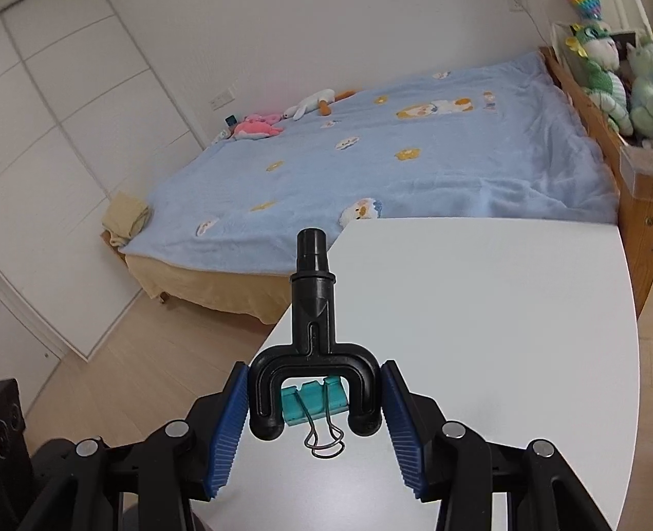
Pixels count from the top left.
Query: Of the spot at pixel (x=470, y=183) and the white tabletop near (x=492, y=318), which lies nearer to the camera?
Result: The white tabletop near (x=492, y=318).
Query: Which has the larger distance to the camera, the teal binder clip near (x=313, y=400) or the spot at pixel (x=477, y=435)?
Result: The teal binder clip near (x=313, y=400).
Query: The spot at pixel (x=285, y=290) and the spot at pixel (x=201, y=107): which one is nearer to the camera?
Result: The spot at pixel (x=285, y=290).
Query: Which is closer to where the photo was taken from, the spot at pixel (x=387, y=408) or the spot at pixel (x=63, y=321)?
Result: The spot at pixel (x=387, y=408).
